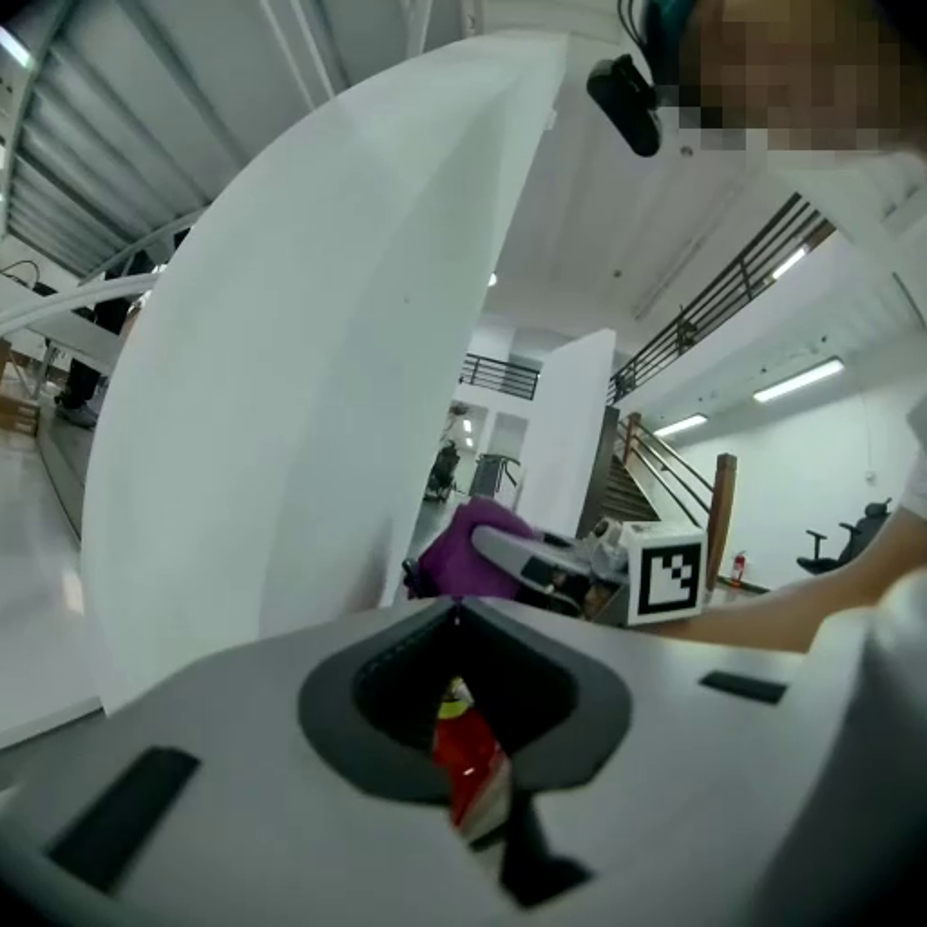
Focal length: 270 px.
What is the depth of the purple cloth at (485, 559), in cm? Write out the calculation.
Actual size: about 7.9 cm
Opposite edges: (446, 529), (518, 584)
Size in the image = sqrt((518 - 446)^2 + (584 - 529)^2) = 91 px
Distance from the camera = focal length * actual size / size in the image = 270 * 7.9 / 91 = 23.4 cm
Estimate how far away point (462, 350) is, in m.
0.332
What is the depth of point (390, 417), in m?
0.168
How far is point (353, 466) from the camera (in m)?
0.137
